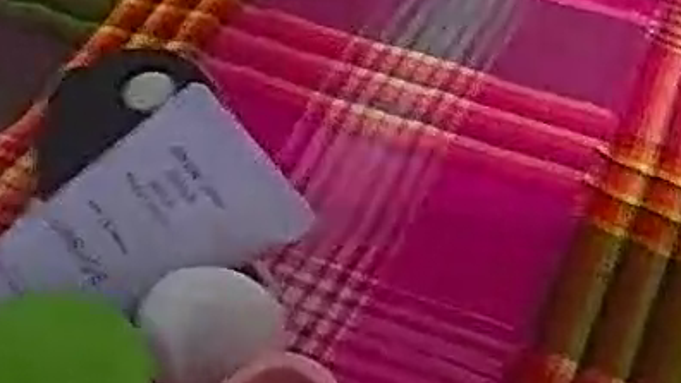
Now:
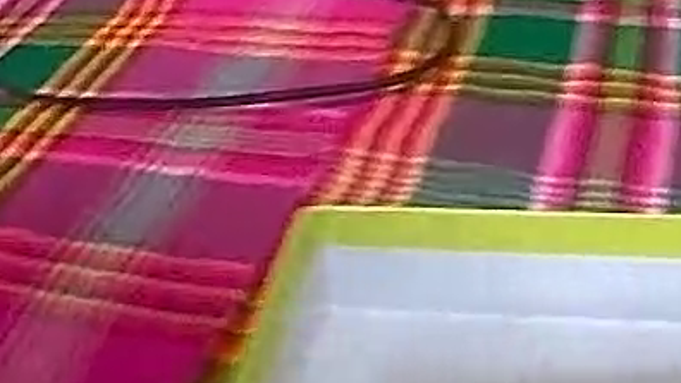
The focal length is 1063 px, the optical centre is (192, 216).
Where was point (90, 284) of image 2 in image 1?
[405, 100]
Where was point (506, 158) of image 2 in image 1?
out of view
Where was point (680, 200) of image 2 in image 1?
out of view
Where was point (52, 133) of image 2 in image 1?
out of view
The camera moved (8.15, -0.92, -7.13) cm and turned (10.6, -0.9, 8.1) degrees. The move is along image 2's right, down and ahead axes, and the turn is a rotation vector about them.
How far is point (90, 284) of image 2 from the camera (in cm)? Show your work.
Same point in image 1: (405, 100)
Lens distortion: small
Without the rotation = (405, 100) rotated by (-10.6, 0.9, -8.1) degrees = (417, 267)
Disparity in x = 417 - 90 = 327 px
Pixels from centre = 417 - 192 = 225 px
Depth = (focal length * move right - pixels from centre * move ahead) / disparity = (1063 * 8.15 - 225 * (-7.13)) / 327 = (8663.45 - (-1604.25)) / 327 = 10267.7 / 327 = 31.4 cm
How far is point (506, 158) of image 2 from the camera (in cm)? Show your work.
Same point in image 1: out of view, so can't triangulate
Depth by eye ~ 31.8 cm
